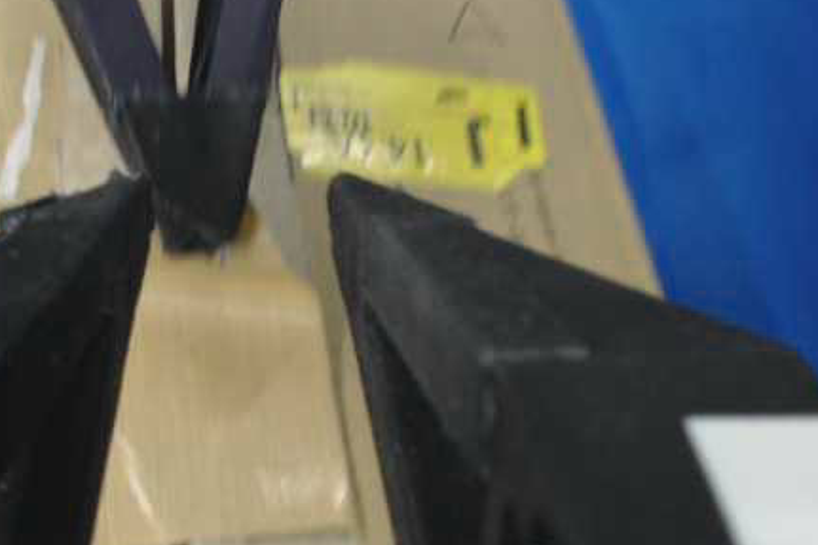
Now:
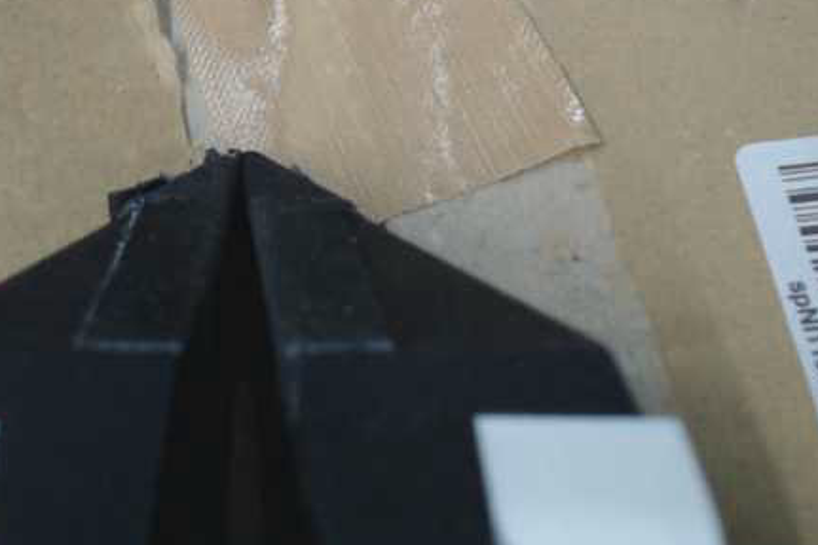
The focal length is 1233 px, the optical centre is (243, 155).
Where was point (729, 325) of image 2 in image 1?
out of view
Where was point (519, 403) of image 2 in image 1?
on the gripper
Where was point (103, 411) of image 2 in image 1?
on the gripper
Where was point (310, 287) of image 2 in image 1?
on the gripper
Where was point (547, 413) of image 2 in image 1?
on the gripper
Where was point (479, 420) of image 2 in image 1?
on the gripper
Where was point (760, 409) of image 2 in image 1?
out of view
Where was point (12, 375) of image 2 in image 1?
on the gripper
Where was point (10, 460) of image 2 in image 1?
on the gripper
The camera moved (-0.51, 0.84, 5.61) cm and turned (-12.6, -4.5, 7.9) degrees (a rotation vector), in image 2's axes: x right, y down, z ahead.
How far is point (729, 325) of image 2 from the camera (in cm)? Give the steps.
In image 1: out of view, so can't triangulate
Depth by eye ~ 15.5 cm
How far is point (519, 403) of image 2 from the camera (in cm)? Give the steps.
In image 1: it moves with the camera, so can't triangulate
Depth by eye ~ 8.8 cm
